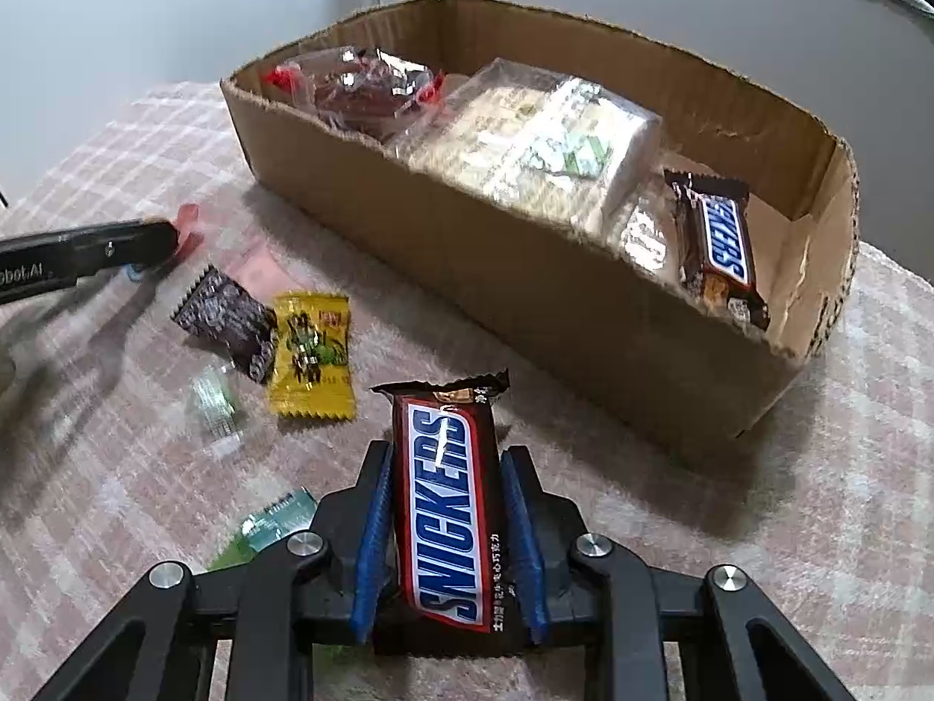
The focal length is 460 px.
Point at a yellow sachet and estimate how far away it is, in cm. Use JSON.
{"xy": [309, 382], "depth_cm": 14.6}
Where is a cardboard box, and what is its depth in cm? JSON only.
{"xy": [686, 375], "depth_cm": 10.0}
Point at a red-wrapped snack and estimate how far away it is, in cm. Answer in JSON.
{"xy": [371, 92], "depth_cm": 17.0}
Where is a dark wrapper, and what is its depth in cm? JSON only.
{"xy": [454, 601], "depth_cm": 9.0}
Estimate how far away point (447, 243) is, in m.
0.14
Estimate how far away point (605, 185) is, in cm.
14.7
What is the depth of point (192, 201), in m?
0.22
